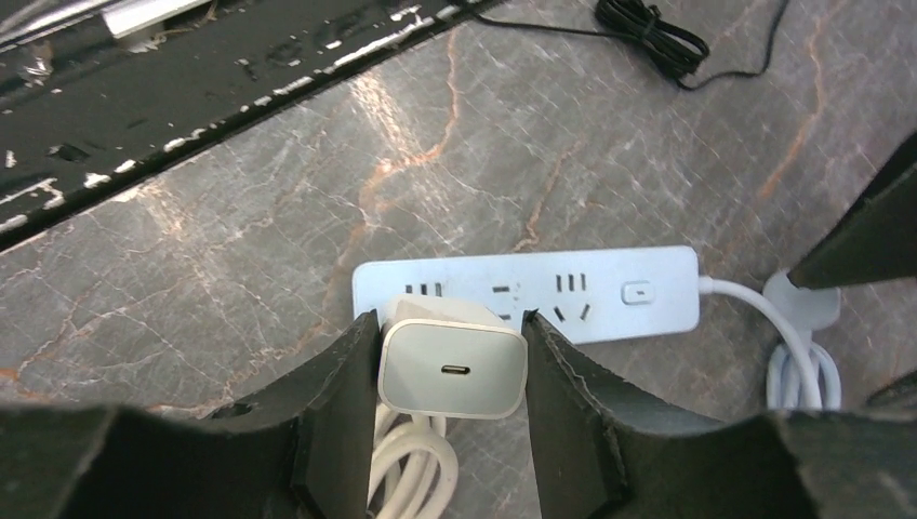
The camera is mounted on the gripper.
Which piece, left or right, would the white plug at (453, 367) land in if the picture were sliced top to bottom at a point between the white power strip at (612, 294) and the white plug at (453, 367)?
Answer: left
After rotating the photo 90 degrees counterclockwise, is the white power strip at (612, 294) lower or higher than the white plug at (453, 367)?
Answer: higher
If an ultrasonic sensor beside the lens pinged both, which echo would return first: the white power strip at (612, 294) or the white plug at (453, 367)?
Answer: the white plug
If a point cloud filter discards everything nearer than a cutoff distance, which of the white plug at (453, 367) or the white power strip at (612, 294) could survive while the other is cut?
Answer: the white power strip
